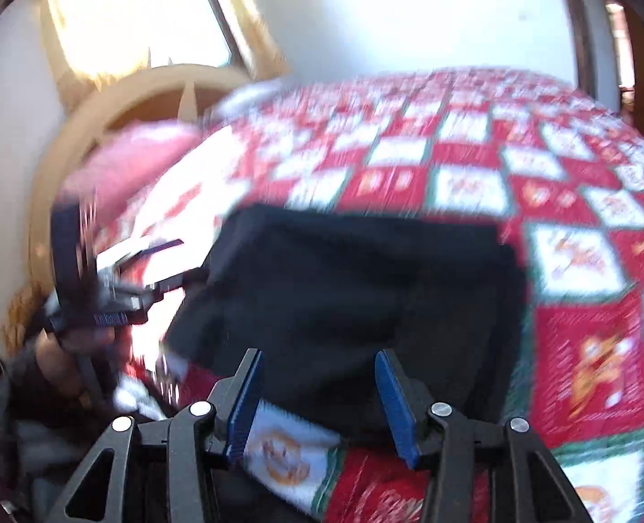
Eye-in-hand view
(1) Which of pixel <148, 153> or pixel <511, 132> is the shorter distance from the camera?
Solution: Pixel <511, 132>
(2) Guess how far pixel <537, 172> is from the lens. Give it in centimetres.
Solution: About 25.3cm
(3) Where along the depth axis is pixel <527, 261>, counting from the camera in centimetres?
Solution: About 17.2cm
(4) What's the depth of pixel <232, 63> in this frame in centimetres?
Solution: About 160.4cm
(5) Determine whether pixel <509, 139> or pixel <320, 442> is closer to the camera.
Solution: Pixel <320, 442>
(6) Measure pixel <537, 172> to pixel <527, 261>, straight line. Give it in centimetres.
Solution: About 17.3cm
